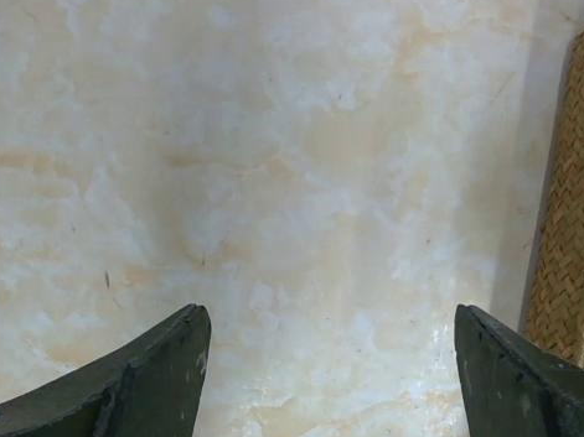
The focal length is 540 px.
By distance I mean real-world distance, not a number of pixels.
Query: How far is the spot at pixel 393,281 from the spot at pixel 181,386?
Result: 226 mm
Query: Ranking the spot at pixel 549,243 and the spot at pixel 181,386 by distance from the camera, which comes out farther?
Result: The spot at pixel 549,243
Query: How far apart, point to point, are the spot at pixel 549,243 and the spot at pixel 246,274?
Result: 189 mm
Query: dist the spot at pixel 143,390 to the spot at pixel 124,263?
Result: 234 mm
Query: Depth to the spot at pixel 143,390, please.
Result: 97 mm
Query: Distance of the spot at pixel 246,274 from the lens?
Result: 324 mm
